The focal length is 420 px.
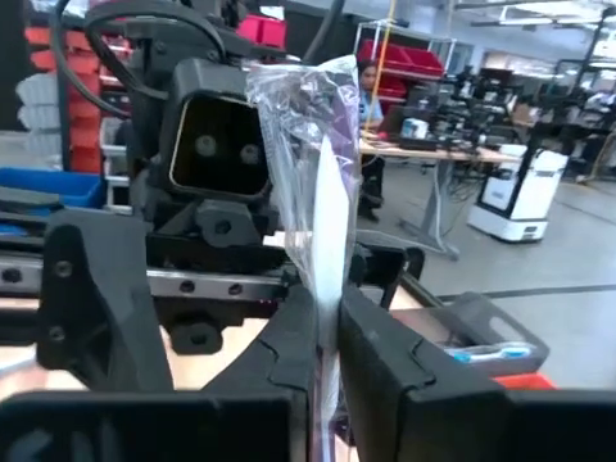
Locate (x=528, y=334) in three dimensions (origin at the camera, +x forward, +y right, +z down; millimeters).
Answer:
(518, 265, 125)

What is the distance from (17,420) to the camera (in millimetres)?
34

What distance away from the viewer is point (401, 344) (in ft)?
0.240

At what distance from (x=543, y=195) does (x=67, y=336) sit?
4056 mm

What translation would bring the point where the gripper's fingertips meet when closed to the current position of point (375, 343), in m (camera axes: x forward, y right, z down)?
(-0.036, 0.008, 0.001)

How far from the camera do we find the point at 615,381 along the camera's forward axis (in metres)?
2.069

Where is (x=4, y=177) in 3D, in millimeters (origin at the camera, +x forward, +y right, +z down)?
(2110, -1630, -286)

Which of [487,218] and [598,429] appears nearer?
[598,429]

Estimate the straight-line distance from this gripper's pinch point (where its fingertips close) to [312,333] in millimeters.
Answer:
31

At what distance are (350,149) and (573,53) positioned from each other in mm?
6516

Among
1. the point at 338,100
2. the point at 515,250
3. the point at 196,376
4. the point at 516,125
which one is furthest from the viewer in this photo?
the point at 516,125

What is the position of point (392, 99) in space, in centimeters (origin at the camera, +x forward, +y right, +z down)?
(496.1, 97.7, -154.7)

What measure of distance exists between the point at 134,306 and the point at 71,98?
258.7cm

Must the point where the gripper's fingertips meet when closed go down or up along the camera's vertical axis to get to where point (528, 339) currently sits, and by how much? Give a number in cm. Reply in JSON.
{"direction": "down", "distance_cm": 11.1}

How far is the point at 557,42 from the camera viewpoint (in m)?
5.271

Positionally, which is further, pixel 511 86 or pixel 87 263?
pixel 511 86

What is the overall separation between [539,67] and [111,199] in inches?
206.19

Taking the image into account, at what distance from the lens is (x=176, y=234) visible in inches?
6.81

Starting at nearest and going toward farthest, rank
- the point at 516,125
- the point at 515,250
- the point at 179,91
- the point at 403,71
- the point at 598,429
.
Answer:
the point at 598,429 → the point at 179,91 → the point at 515,250 → the point at 516,125 → the point at 403,71

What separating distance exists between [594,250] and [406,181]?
74.71 inches

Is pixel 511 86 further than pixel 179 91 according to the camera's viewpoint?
Yes

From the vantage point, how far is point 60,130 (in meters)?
2.279

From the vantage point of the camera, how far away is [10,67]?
3.580m

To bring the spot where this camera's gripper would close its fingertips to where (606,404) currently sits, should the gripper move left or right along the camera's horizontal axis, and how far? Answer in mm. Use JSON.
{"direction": "right", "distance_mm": 21}

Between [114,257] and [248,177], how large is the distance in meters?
0.070

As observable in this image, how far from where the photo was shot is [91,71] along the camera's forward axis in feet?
6.955

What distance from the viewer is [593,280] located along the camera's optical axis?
10.399ft
